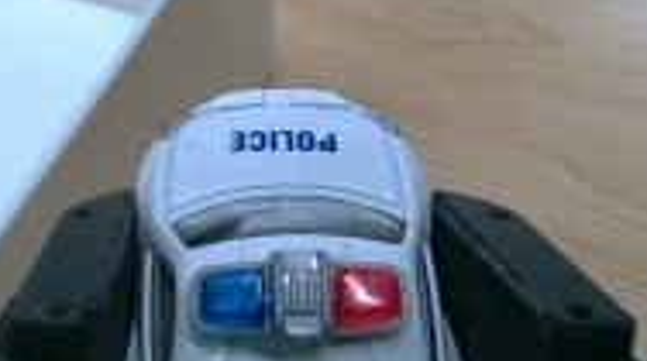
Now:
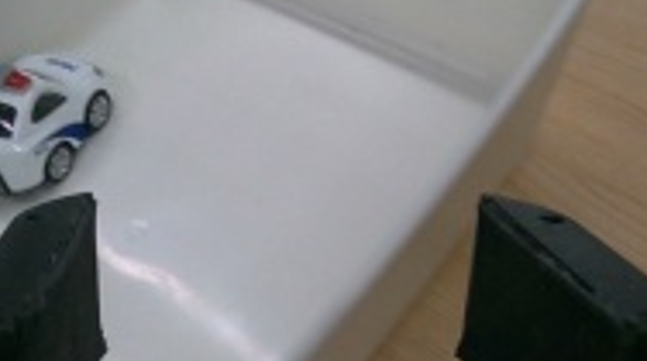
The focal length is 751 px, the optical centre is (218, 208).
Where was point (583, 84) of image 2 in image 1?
[320, 5]
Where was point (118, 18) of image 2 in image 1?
out of view
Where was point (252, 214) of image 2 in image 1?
[13, 189]
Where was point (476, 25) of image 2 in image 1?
out of view
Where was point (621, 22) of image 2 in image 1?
out of view
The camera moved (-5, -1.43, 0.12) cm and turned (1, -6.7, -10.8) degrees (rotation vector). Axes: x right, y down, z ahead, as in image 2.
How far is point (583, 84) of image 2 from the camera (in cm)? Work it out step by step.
Match in image 1: (320, 5)
Lens distortion: small
Without the rotation = (320, 5) rotated by (-1, 6.7, 10.8) degrees = (446, 45)
Shift in x = 446 − 583 = -137 px
Pixels from centre = 446 − 218 = 228 px
Depth = (focal length × move right − pixels from centre × move ahead) / shift = (751 × (-5) − 228 × 0.12) / (-137) = (-3755 − 27.36) / (-137) = -3782.36 / (-137) = 27.6 cm
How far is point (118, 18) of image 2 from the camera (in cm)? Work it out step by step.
Match in image 1: out of view, so can't triangulate
Depth by eye ≈ 32.9 cm
